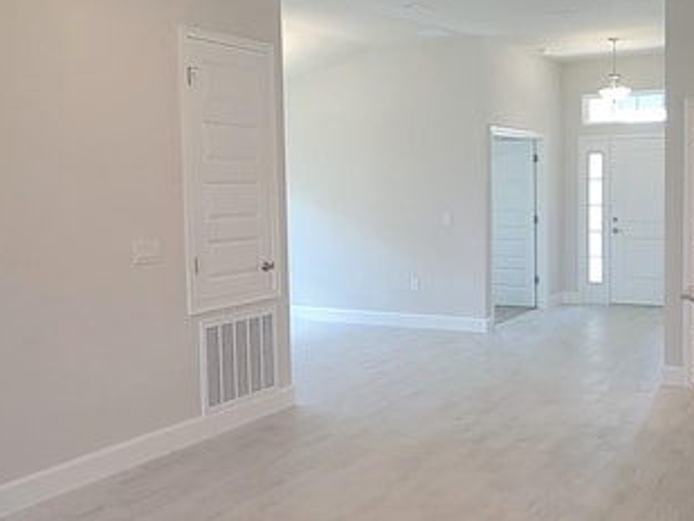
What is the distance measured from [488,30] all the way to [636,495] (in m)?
4.87

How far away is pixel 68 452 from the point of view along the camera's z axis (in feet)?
13.1

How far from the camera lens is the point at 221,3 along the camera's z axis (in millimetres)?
4680

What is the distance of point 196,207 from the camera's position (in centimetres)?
459

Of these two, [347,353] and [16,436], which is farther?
[347,353]

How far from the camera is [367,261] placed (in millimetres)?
8448

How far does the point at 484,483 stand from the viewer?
12.6 ft

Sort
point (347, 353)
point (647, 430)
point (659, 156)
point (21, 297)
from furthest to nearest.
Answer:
1. point (659, 156)
2. point (347, 353)
3. point (647, 430)
4. point (21, 297)

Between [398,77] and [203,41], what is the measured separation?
149 inches

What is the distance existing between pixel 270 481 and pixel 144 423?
2.71 feet

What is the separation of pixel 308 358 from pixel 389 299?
68.5 inches

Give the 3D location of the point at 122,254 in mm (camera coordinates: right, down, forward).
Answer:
(-1139, -32, 4210)

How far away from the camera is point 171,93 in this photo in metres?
4.41

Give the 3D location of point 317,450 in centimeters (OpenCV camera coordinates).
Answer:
(-15, 104, 444)

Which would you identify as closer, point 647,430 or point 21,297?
point 21,297

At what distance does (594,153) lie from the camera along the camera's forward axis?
363 inches

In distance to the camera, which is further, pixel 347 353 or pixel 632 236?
pixel 632 236

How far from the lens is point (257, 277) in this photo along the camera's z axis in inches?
198

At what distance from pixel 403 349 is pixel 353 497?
3457 mm

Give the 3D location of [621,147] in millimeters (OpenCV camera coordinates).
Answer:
(3196, -1322, 9017)

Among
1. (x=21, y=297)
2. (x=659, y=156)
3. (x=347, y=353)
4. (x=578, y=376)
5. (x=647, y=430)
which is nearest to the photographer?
(x=21, y=297)

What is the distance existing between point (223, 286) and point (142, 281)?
582 mm

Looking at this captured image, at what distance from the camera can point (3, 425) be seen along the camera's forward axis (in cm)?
373
